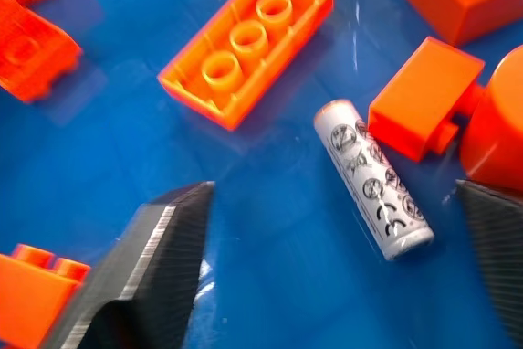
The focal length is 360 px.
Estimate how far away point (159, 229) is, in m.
0.069
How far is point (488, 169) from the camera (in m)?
0.095
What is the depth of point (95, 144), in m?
0.140
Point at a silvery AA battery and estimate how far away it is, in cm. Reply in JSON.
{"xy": [398, 227], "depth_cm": 9.1}
